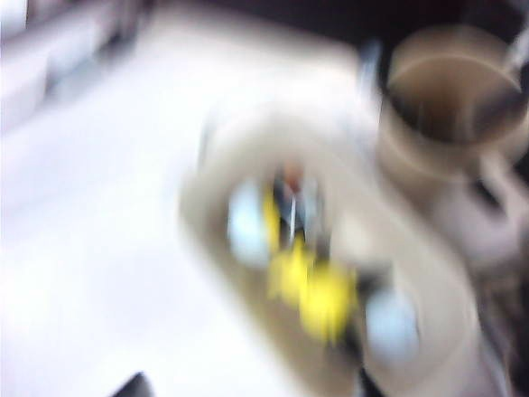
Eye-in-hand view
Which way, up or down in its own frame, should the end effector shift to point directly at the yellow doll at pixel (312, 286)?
down
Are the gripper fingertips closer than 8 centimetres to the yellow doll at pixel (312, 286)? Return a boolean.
false
